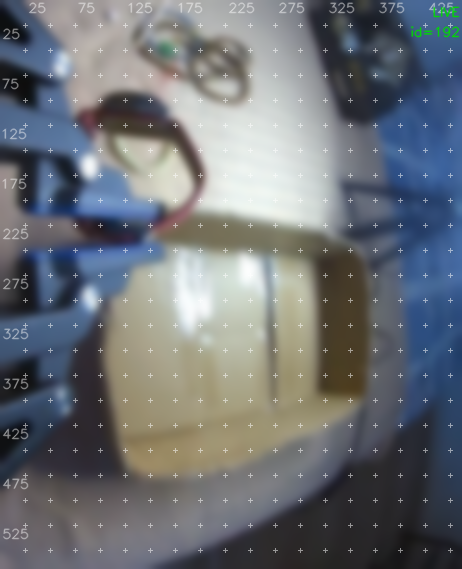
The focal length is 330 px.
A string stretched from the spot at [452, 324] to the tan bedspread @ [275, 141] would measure 712 mm.
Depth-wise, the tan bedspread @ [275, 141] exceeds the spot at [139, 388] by 117 mm.
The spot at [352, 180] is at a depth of 446 mm.
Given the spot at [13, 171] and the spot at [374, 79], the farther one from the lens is the spot at [374, 79].
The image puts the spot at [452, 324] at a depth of 737 mm.
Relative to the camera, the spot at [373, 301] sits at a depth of 450 mm.
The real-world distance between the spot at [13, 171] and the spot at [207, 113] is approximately 194 mm.
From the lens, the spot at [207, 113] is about 299 mm away.
